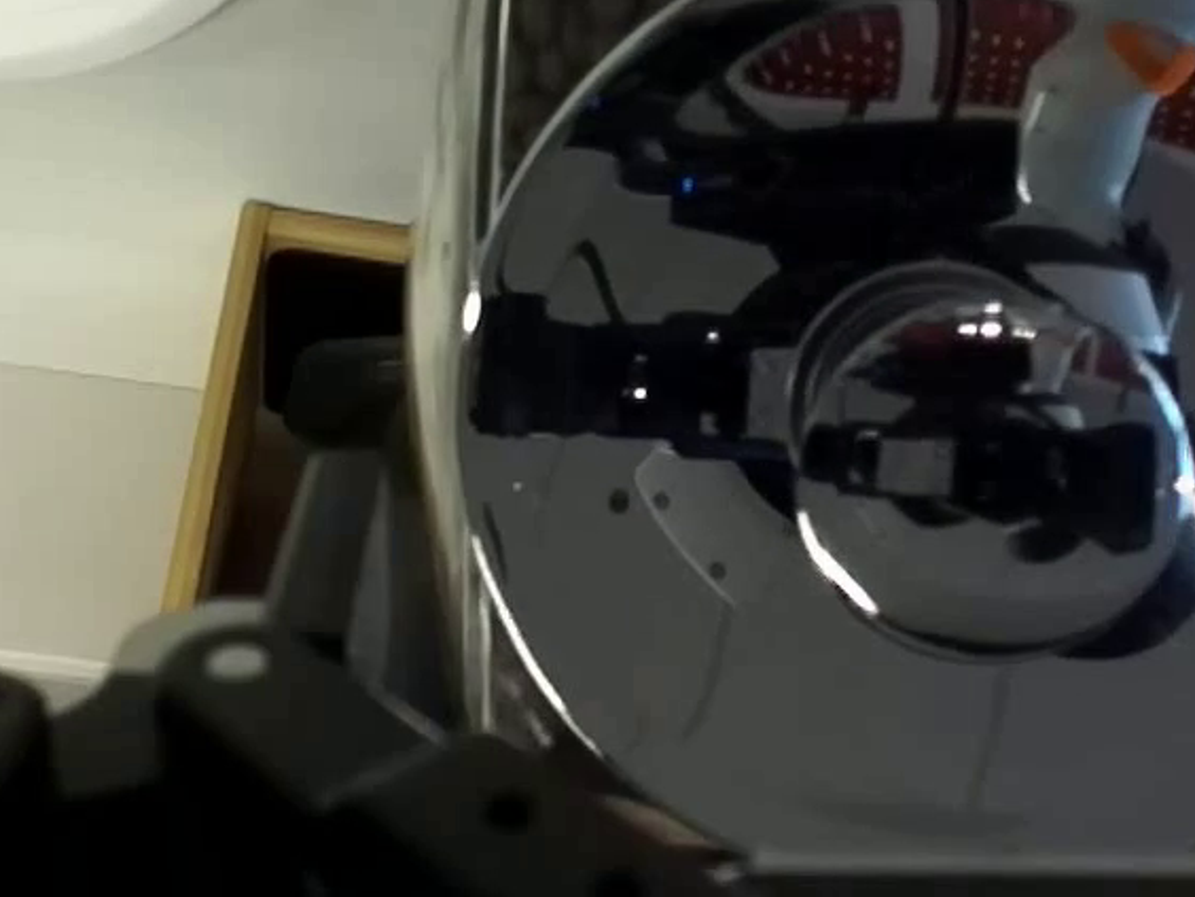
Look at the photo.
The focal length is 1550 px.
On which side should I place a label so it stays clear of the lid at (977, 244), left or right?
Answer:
left
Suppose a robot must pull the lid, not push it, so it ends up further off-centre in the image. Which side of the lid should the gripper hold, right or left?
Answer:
right
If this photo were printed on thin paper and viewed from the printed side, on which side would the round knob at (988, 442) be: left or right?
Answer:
right
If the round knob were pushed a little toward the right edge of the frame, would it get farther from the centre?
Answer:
yes
